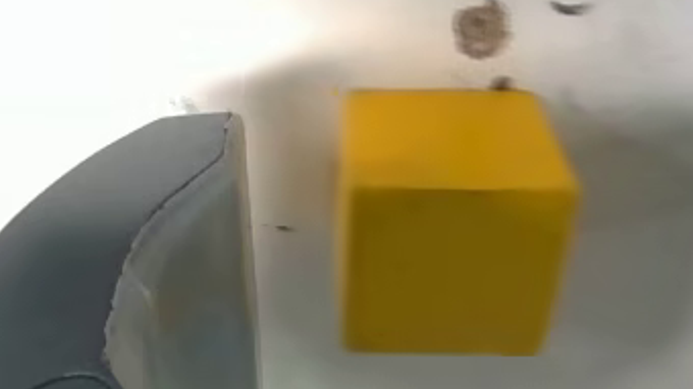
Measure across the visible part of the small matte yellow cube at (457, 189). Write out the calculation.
Real span ~ 5.4 cm
Edge pixels: (457, 90), (457, 353)
Span in the image = 353 - 90 = 263 px
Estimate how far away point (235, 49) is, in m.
0.17
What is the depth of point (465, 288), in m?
0.15
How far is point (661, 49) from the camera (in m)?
0.16
